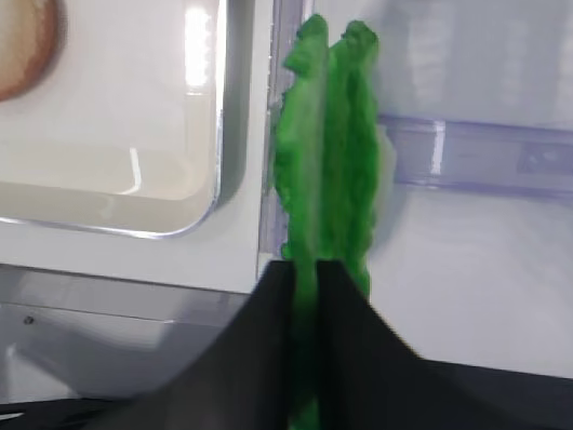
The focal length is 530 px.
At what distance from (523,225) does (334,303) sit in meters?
0.19

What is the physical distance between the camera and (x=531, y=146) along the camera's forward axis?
9.54 inches

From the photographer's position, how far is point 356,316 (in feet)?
0.30

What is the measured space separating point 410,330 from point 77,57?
8.50 inches

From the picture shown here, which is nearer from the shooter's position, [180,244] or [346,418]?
[346,418]

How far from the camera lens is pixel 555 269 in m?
0.26

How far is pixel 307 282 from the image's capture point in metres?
0.11

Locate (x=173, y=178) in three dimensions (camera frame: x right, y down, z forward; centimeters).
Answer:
(-5.7, -1.8, 26.6)

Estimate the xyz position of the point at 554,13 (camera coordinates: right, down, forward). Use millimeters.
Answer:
(115, -87, 221)

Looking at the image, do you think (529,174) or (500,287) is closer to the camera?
(529,174)

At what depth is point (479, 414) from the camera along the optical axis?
0.06m

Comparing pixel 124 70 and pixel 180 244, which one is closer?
pixel 124 70

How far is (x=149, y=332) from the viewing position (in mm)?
586

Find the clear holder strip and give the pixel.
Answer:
[497, 159]

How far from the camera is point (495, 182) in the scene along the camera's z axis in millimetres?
250

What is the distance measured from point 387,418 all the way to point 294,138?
0.06 metres

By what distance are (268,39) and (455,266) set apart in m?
0.15

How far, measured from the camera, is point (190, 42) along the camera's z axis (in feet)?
0.79
